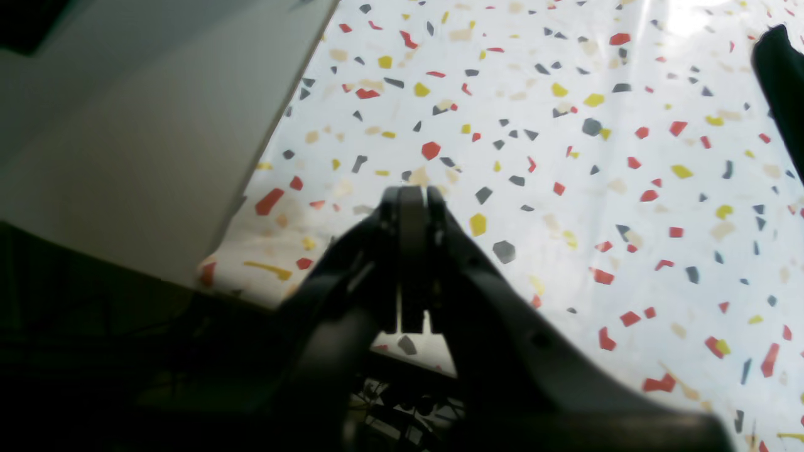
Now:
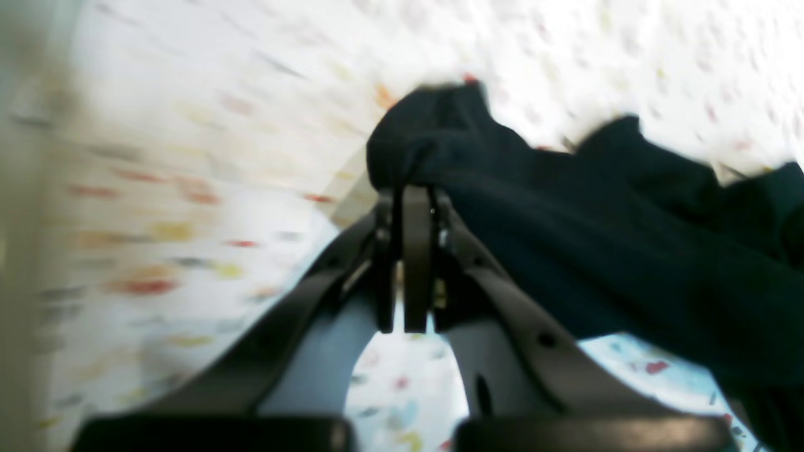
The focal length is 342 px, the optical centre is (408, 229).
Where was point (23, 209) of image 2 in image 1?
[288, 49]
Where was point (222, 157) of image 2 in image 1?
[422, 26]
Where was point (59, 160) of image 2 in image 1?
[317, 22]
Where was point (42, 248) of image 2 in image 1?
[296, 72]
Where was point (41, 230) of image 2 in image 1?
[297, 61]
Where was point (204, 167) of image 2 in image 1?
[409, 31]
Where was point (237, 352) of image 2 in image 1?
on the gripper
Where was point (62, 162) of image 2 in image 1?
[318, 23]
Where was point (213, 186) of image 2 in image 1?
[414, 43]
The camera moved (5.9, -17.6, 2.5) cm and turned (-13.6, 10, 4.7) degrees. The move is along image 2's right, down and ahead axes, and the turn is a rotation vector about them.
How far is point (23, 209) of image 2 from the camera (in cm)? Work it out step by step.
Same point in image 1: (288, 49)
Lens distortion: too large to triangulate
Estimated depth ~ 17.9 cm
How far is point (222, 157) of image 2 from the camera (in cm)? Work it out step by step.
Same point in image 1: (422, 26)
Lens distortion: small
With the camera's turn undone = (422, 26) rotated by (13.6, -10, -4.7) degrees = (334, -107)
Parallax in y = -107 - 157 = -264 px
Pixels from centre = -107 - 229 = -336 px
Depth = (focal length * move down - pixels from centre * move ahead) / parallax = (342 * (-17.6) - (-336) * 2.5) / (-264) = (-6019.2 - (-840)) / (-264) = -5179.2 / (-264) = 19.6 cm
